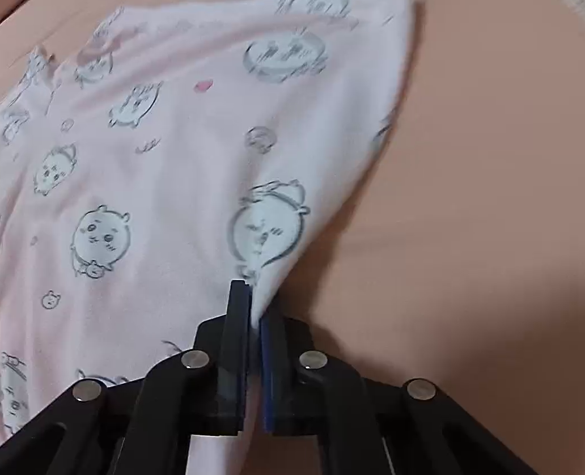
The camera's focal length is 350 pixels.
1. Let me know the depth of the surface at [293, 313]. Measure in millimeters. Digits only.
120
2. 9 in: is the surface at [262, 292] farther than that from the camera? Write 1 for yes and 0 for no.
0
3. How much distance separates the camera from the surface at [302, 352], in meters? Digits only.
0.091
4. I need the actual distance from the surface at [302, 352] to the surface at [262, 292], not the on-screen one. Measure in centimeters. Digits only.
3.1
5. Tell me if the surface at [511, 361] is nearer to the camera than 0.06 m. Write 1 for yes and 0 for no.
0
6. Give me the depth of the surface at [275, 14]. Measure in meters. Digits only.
0.176
